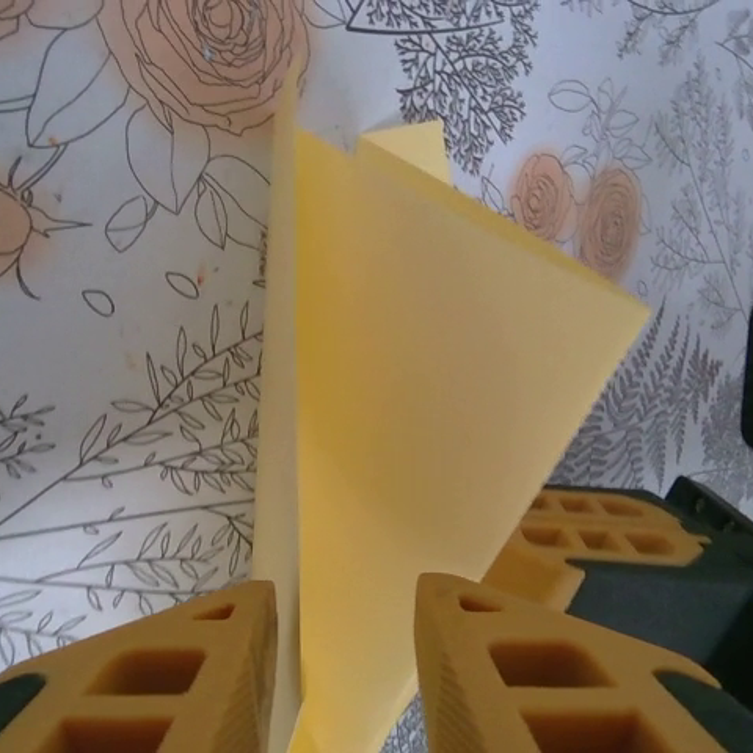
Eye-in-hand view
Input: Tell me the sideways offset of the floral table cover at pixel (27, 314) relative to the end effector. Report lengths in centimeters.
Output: 5.2cm left.
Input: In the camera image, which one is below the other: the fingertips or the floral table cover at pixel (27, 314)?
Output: The fingertips.
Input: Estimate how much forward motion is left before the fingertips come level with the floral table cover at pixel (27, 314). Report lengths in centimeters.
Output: 2.4cm.
